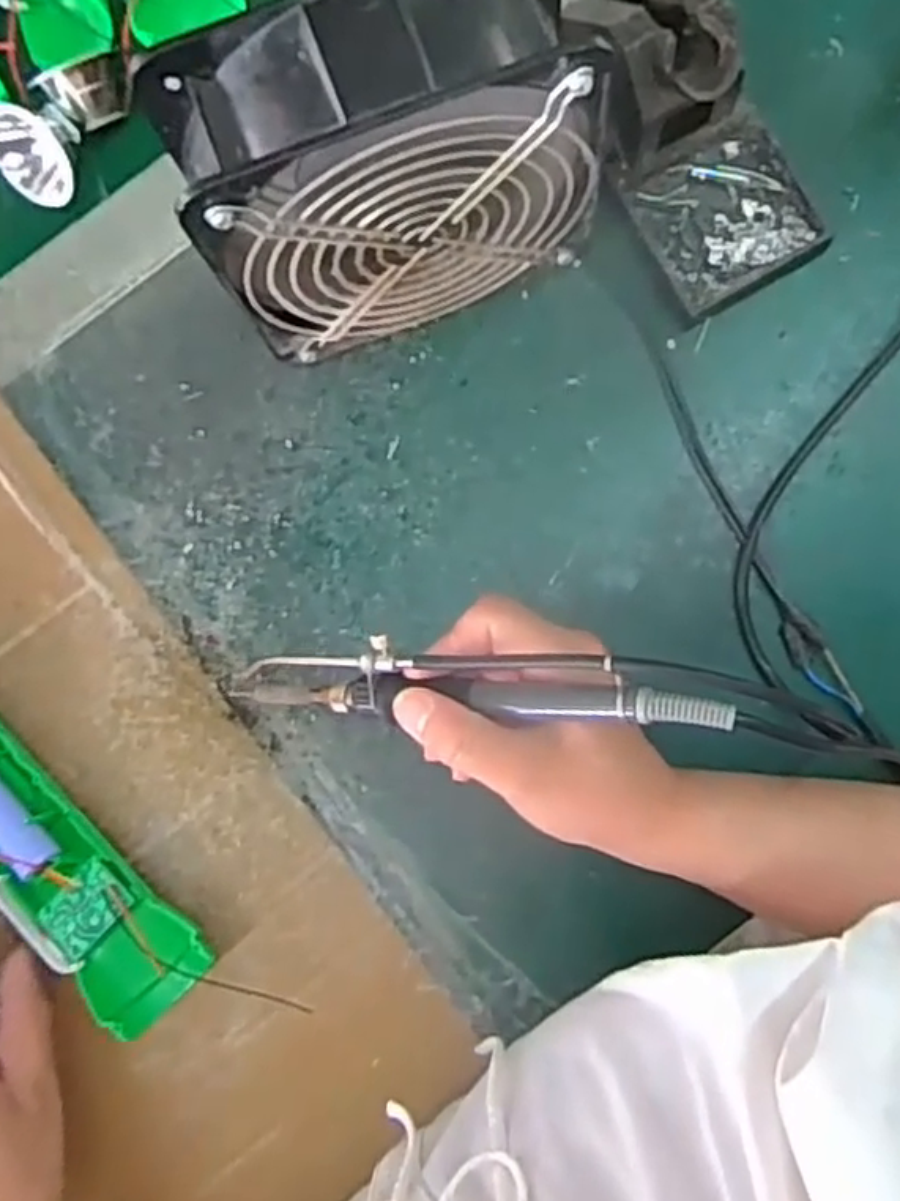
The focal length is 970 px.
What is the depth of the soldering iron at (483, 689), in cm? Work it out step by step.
Opposite edges: (228, 683), (735, 705)
True size parallel to the image plane ~ 19.0 cm
Size in the image = sqrt((735 - 228)**2 + (705 - 683)**2) = 507 px
Depth = focal length * true size / size in the image = 970 * 19.0 / 507 = 36.4 cm
